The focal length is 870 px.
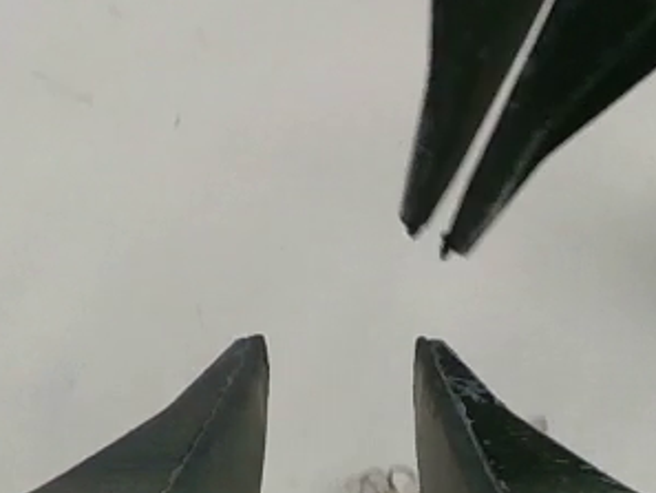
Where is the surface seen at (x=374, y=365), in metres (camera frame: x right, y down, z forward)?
(0.025, 0.064, 0.462)

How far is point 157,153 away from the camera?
0.560m

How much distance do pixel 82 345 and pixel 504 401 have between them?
225 mm

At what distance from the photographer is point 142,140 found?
0.567 m

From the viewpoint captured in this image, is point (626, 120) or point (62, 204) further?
point (626, 120)

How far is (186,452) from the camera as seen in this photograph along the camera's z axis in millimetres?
94

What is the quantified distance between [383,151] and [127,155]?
165 mm

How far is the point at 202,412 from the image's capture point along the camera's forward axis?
0.354 ft

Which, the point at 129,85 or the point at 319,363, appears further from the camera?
the point at 129,85

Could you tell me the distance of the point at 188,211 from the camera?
52.8 centimetres

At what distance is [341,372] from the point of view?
0.459 meters

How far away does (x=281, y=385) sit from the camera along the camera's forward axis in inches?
17.82

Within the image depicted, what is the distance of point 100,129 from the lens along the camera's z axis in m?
0.572

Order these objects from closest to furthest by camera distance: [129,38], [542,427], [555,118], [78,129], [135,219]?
[555,118] < [542,427] < [135,219] < [78,129] < [129,38]

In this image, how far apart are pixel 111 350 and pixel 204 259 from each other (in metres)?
0.077

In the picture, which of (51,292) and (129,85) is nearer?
(51,292)

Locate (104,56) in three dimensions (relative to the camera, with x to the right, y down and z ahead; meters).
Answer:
(-0.159, -0.135, 0.622)

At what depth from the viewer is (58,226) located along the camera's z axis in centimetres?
51.6

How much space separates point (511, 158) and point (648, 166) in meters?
0.444

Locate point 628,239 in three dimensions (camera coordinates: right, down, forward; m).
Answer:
(0.185, -0.004, 0.530)

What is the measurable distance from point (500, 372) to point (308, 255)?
0.426 ft

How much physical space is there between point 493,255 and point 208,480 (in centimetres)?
44.3

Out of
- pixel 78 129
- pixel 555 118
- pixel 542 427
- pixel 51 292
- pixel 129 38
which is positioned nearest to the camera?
pixel 555 118
